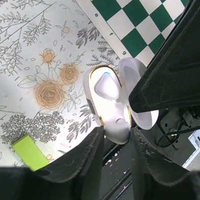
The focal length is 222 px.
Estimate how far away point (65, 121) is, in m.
0.330
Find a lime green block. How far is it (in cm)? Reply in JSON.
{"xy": [30, 153], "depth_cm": 29.9}
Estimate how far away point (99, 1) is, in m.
0.343
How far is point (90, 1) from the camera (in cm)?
33.7
